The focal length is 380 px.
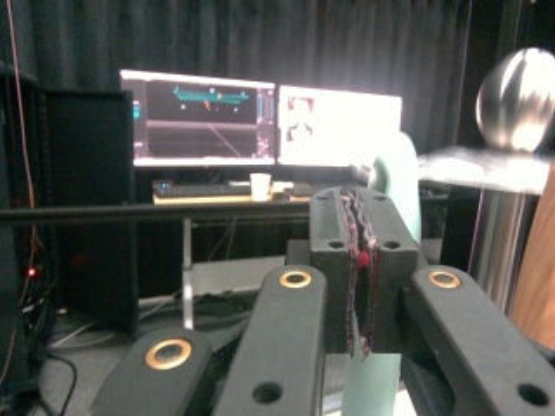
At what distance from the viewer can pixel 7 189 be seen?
1221 millimetres

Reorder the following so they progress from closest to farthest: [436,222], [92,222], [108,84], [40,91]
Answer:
[92,222] → [40,91] → [108,84] → [436,222]

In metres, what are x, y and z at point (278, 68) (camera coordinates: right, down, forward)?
(0.009, -0.731, 1.980)

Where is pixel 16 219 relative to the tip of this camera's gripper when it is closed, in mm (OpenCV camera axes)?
(-624, 24, 820)

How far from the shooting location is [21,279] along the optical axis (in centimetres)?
127.5

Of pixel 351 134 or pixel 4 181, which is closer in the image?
pixel 4 181

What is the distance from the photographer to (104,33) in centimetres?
174.1

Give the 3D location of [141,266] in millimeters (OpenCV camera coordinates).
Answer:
(-706, 305, 2044)

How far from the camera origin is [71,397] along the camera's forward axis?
4.755ft

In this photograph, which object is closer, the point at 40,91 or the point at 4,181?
the point at 4,181

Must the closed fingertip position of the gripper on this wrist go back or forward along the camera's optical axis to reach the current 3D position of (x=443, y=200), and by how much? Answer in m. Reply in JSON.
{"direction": "forward", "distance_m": 1.247}

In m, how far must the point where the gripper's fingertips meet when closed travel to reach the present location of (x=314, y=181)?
1.71

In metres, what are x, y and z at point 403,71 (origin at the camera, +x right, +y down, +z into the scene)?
(0.758, -0.820, 2.203)

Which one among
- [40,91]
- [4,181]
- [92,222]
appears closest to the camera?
[92,222]

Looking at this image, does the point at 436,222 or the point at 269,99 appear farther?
the point at 436,222

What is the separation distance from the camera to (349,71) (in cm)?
210.4

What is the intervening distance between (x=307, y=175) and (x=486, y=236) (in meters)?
1.66

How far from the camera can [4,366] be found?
128.7 cm

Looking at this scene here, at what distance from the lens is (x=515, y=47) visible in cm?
126.5

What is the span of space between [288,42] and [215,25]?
375 mm

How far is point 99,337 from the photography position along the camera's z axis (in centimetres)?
181.2

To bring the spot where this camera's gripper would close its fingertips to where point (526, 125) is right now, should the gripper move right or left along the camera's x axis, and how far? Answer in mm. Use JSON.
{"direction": "right", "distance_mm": 69}

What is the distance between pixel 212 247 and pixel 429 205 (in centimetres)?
110.6

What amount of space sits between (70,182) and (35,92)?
1.292ft

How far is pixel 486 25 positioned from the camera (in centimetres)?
131.9

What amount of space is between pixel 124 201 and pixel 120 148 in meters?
0.20

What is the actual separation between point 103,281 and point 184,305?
35.4 cm
